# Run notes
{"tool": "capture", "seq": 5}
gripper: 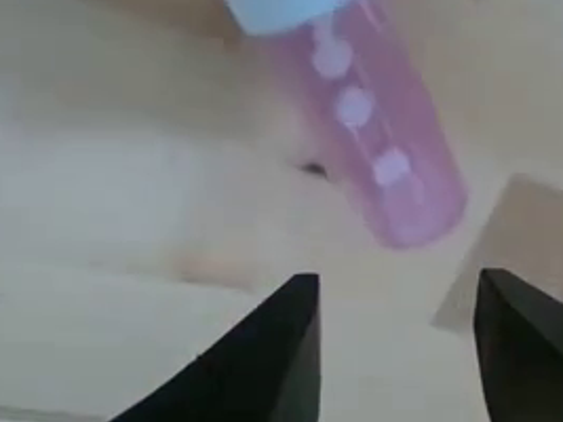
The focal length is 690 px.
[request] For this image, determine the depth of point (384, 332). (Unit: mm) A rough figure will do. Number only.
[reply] 177
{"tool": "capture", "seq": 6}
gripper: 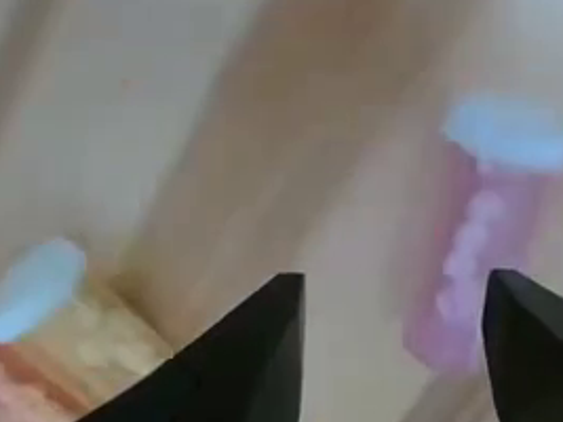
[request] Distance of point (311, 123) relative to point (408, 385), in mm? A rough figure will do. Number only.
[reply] 83
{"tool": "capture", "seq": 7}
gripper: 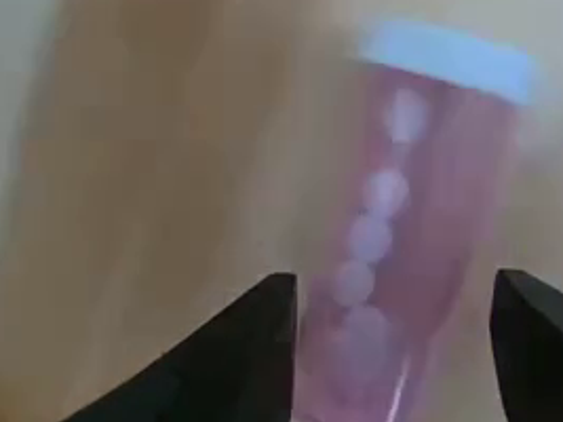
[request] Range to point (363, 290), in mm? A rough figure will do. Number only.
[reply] 119
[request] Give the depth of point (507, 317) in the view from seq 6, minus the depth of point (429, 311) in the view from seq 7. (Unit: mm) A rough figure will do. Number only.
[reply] -28
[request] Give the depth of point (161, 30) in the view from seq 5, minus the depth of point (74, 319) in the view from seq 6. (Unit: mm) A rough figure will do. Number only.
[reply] -44
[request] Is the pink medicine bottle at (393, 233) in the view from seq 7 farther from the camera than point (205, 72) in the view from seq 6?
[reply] no
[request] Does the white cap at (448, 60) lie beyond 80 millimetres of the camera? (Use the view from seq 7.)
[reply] yes
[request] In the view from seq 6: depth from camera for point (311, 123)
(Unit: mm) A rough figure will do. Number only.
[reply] 156
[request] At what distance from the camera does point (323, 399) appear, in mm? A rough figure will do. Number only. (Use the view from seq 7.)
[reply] 122
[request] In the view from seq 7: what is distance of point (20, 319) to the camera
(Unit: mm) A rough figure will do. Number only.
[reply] 123
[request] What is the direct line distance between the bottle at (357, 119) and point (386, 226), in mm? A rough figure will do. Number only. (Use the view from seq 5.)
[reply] 29
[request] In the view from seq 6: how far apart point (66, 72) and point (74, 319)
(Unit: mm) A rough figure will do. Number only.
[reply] 59
